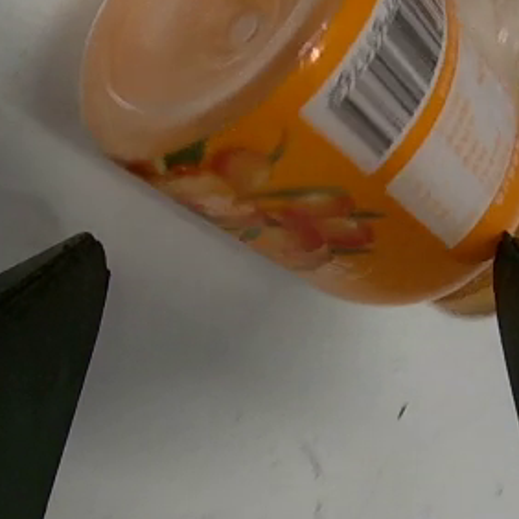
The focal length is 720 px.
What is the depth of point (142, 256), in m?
0.179
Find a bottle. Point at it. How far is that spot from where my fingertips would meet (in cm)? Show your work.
Where the fingertips would meet: at (297, 251), depth ≈ 14.9 cm
Bottle: at (284, 76), depth ≈ 10.5 cm
Ahead = object depth - fingertip depth = 10.5 - 14.9 = -4.4 cm
Right of the fingertips ≈ 0.0 cm
Down from the fingertips ≈ -3.0 cm
Straight-line distance = sqrt(ahead^2 + right^2 + down^2) = sqrt((-4.4)^2 + 0.0^2 + (-3.0)^2) = 5.3 cm
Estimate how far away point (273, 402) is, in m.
0.213
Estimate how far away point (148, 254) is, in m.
0.179
